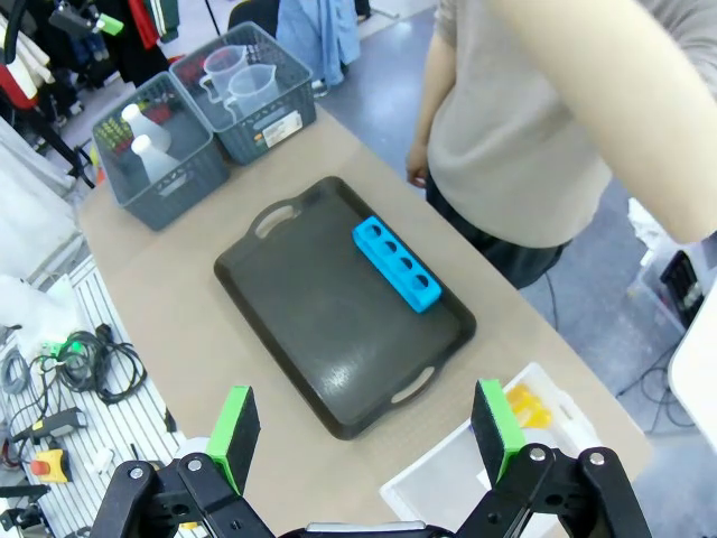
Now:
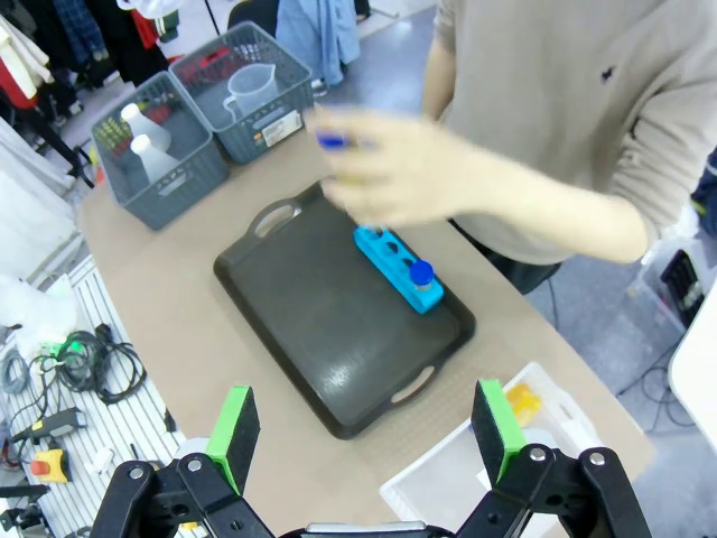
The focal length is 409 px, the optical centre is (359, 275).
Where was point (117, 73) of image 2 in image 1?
[117, 73]
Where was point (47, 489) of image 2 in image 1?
[47, 489]
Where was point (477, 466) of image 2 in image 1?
[477, 466]
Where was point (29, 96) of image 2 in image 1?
[30, 96]
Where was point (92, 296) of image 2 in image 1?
[92, 296]
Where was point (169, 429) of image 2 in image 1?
[170, 429]
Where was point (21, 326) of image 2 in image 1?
[22, 326]
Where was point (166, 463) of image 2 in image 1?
[166, 463]
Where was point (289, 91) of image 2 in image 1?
[290, 92]
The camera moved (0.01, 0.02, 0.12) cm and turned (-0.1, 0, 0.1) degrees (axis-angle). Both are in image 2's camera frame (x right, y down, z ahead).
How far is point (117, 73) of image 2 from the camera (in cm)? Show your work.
Same point in image 1: (117, 73)
Lens distortion: too large to triangulate
Depth by eye ≈ 232.7 cm
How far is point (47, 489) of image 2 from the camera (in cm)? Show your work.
Same point in image 1: (47, 489)
Lens distortion: too large to triangulate
Depth by eye ≈ 68.4 cm
